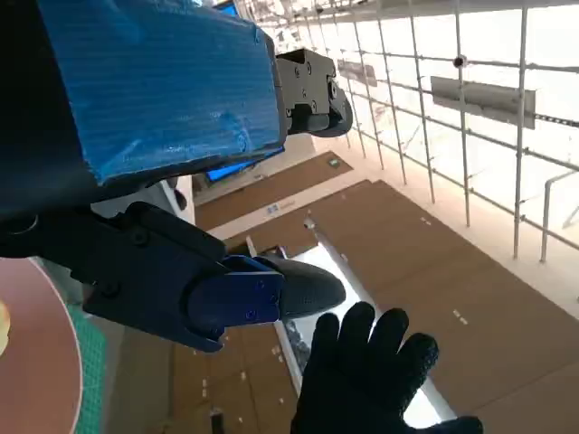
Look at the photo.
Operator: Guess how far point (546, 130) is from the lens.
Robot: Point (546, 130) sits about 243.9 centimetres away.
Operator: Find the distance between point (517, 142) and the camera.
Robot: 263.7 centimetres from the camera.
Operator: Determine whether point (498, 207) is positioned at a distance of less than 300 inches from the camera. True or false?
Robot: True
